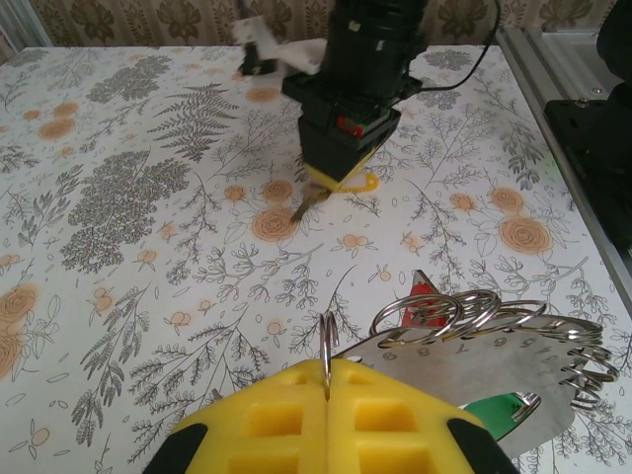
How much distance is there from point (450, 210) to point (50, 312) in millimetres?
322

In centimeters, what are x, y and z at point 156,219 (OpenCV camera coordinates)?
(-14.2, -1.6, 33.5)

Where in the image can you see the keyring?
(464, 360)

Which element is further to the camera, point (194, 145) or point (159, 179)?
point (194, 145)

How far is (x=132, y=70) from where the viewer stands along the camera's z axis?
0.52m

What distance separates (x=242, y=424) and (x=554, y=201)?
346mm

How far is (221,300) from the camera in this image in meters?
0.28

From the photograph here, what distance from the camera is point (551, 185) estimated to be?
342mm

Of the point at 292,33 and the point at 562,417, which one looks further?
the point at 292,33

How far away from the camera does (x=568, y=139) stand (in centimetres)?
37.0

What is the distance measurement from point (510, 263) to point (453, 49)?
363 mm

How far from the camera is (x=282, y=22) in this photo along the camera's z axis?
1.907ft

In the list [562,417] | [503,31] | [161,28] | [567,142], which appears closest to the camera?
[562,417]

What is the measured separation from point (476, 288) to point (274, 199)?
0.600 feet

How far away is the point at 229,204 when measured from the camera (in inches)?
13.53

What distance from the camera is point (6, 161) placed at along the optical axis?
40.0 centimetres

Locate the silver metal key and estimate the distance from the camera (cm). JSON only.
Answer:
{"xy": [308, 204], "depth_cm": 33.9}

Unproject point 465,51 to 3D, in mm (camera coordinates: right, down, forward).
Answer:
(198, -251, 516)

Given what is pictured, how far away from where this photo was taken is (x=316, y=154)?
297 millimetres
